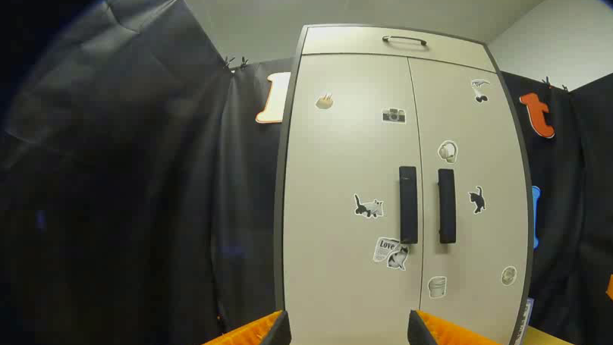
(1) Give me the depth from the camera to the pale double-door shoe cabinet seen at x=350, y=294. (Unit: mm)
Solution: 360 millimetres
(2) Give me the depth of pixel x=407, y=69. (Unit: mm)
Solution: 469 millimetres
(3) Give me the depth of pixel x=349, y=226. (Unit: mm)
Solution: 394 millimetres
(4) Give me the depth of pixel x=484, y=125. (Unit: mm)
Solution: 400 millimetres
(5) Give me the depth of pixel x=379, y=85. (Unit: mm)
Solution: 465 millimetres
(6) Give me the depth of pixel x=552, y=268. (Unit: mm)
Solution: 484 millimetres
